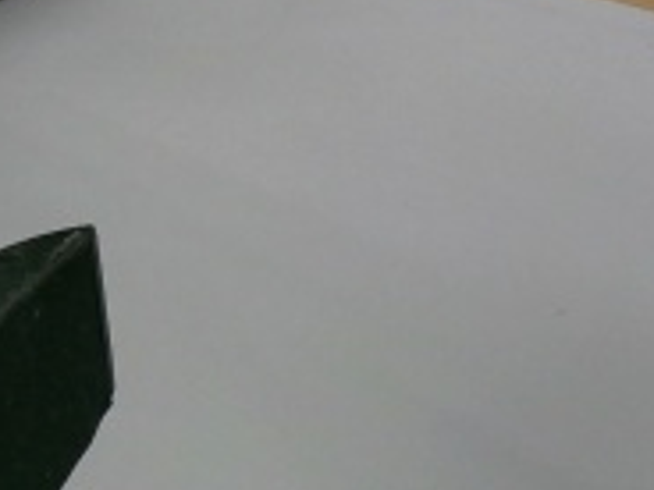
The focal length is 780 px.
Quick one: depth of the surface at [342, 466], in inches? 9.6 in.
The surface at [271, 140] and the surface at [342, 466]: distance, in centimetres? approx 17.1 cm
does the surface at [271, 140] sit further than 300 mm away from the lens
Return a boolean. True
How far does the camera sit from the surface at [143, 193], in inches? Depth: 13.7 in.
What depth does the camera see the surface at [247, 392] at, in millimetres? It's roughly 268 mm from the lens.
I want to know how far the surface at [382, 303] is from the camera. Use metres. It's about 0.287 m away.
